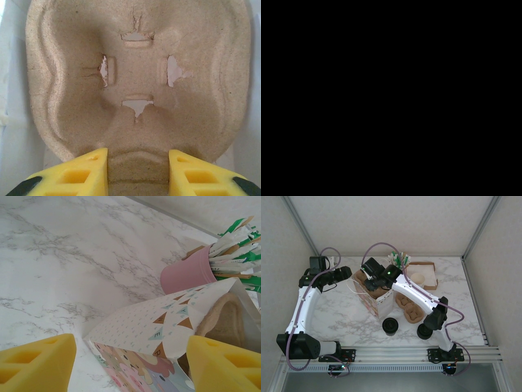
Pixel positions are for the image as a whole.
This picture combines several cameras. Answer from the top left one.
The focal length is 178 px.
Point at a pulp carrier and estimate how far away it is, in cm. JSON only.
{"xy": [137, 71], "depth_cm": 11.5}
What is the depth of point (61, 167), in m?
0.07
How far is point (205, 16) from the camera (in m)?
0.09
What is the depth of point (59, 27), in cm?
8.0
